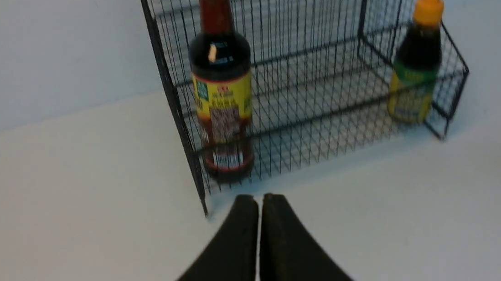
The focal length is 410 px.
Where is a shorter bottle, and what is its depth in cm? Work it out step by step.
Position in the image: (418, 56)
Endpoints: (401, 44), (441, 54)
Size in the image = √((441 − 401)² + (54 − 44)²) = 41 px
Physical size ≈ 4.9 cm
Depth = focal length × physical size / size in the image = 410 × 4.9 / 41 = 49.0 cm
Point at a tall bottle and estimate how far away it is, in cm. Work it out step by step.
Position in the image: (219, 56)
Endpoints: (191, 70), (250, 67)
Size in the image = √((250 − 191)² + (70 − 67)²) = 59 px
Physical size ≈ 5.9 cm
Depth = focal length × physical size / size in the image = 410 × 5.9 / 59 = 41.0 cm
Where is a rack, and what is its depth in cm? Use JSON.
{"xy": [323, 4], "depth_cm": 73.9}
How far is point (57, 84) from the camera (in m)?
0.630
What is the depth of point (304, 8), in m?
0.722
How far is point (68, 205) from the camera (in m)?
0.531
